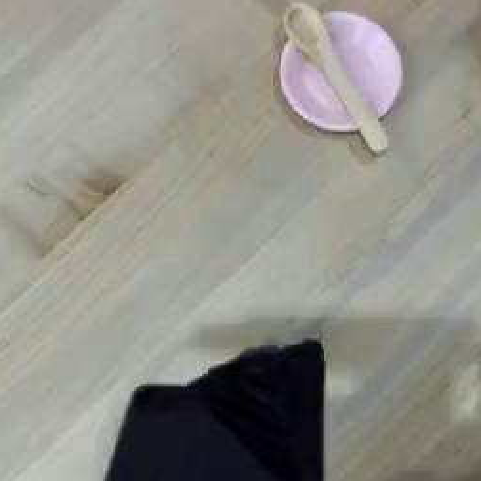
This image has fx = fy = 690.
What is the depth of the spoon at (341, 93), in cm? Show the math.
Real span: about 11.3 cm
Endpoints: (292, 5), (374, 151)
Apparent span = sqrt((374 - 292)^2 + (151 - 5)^2) = 167 px
Depth = focal length * real span / apparent span = 690 * 11.3 / 167 = 46.7 cm
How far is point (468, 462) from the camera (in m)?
0.447
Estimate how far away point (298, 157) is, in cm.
45.5
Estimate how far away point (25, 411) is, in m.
0.434
